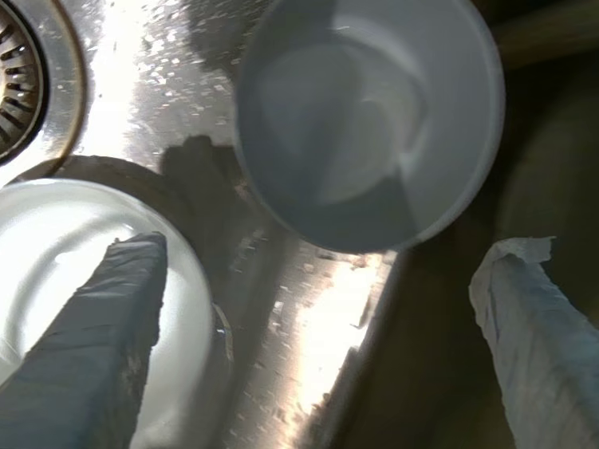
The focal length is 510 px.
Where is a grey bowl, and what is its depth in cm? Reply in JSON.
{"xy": [368, 120], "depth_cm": 27.1}
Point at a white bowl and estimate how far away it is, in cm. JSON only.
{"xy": [2, 280], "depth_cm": 24.8}
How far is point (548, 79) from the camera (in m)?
0.218
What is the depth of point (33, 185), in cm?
22.4
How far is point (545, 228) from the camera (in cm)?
20.6
